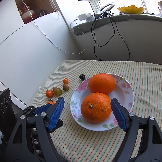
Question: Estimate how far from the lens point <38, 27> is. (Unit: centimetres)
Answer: 34.5 centimetres

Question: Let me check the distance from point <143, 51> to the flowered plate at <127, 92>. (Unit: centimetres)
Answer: 37.5 centimetres

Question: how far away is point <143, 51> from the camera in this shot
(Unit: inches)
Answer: 13.0 inches

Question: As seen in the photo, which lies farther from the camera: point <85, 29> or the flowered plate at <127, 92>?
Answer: Point <85, 29>

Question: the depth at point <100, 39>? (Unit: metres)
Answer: 0.454 metres

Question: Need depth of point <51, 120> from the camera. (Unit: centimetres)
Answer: 6.7 centimetres

